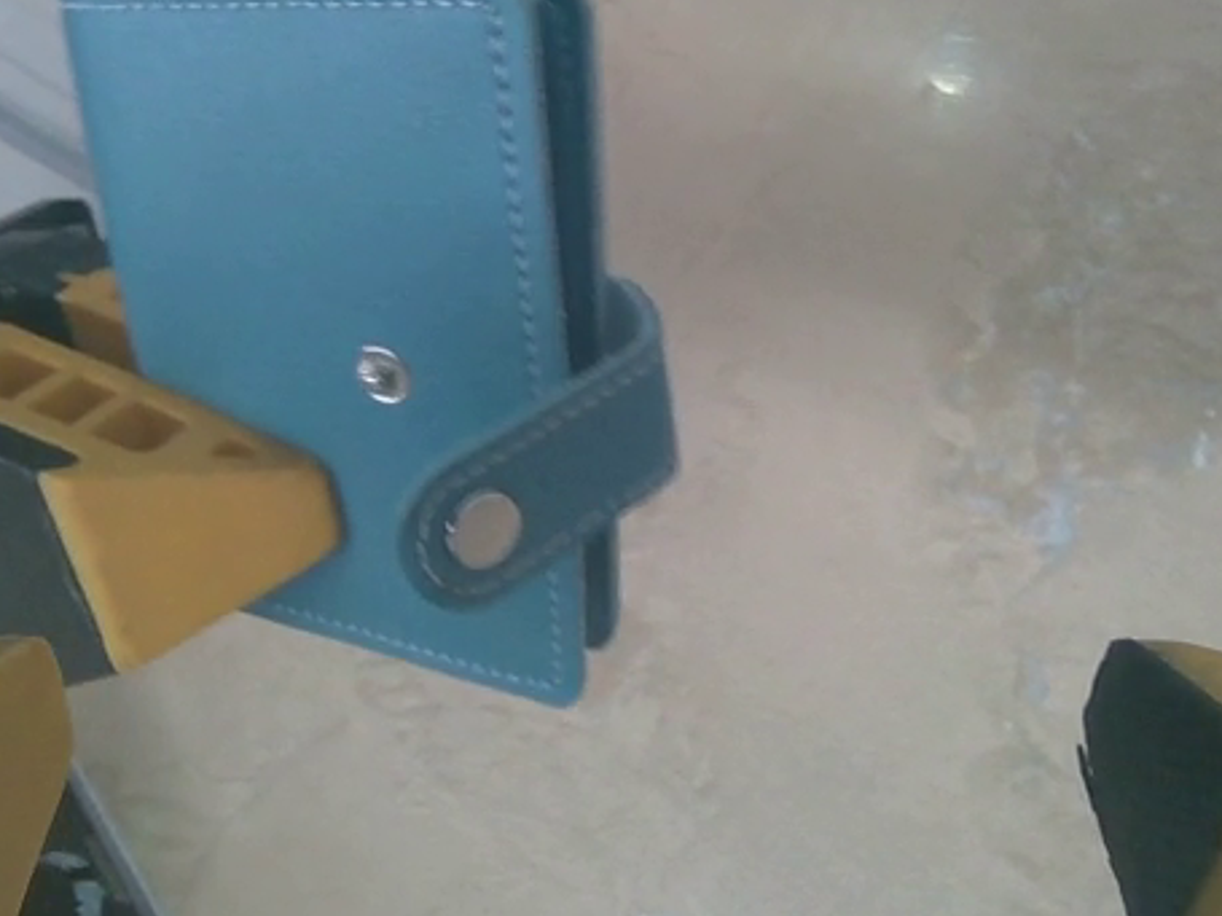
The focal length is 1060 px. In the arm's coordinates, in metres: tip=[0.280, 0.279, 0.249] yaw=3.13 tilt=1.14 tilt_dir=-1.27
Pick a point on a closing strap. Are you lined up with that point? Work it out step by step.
Closing strap: at (551, 476)
Spot straight below the gripper: (1122, 878)
Gap right in the image ~ -0.015 m
Gap up in the image ~ 0.031 m
Image right, in the arm's axes = (cos(yaw), sin(yaw)) = (cos(3.13), sin(3.13)) = (-1.000, 0.012)
Image up, in the arm's axes = (-sin(yaw), cos(yaw)) = (-0.012, -1.000)
Move = gap right * image right + gap up * image up = -0.015 * (-1.000, 0.012) + 0.031 * (-0.012, -1.000) = (0.015, -0.031) m
Target = tip + move = (0.280, 0.279) + (0.015, -0.031) = (0.295, 0.248) m
Distance to move = sqrt(0.015**2 + (-0.031)**2) = 0.034 m
Lined up (within 0.02 m)? 0.034 >= 0.02, so no
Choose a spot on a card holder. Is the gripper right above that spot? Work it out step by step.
Card holder: at (323, 275)
Spot straight below the gripper: (1122, 878)
Gap right in the image ~ -0.040 m
Gap up in the image ~ 0.059 m
Image right, in the arm's axes = (cos(yaw), sin(yaw)) = (cos(3.13), sin(3.13)) = (-1.000, 0.012)
Image up, in the arm's axes = (-sin(yaw), cos(yaw)) = (-0.012, -1.000)
Move = gap right * image right + gap up * image up = -0.040 * (-1.000, 0.012) + 0.059 * (-0.012, -1.000) = (0.039, -0.059) m
Target = tip + move = (0.280, 0.279) + (0.039, -0.059) = (0.319, 0.220) m
Distance to move = sqrt(0.039**2 + (-0.059)**2) = 0.071 m
Lined up (within 0.02 m)? 0.071 >= 0.02, so no
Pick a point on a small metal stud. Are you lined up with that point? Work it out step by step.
Small metal stud: at (382, 374)
Spot straight below the gripper: (1122, 878)
Gap right in the image ~ -0.039 m
Gap up in the image ~ 0.049 m
Image right, in the arm's axes = (cos(yaw), sin(yaw)) = (cos(3.13), sin(3.13)) = (-1.000, 0.012)
Image up, in the arm's axes = (-sin(yaw), cos(yaw)) = (-0.012, -1.000)
Move = gap right * image right + gap up * image up = -0.039 * (-1.000, 0.012) + 0.049 * (-0.012, -1.000) = (0.038, -0.049) m
Target = tip + move = (0.280, 0.279) + (0.038, -0.049) = (0.318, 0.230) m
Distance to move = sqrt(0.038**2 + (-0.049)**2) = 0.062 m
Lined up (within 0.02 m)? 0.062 >= 0.02, so no
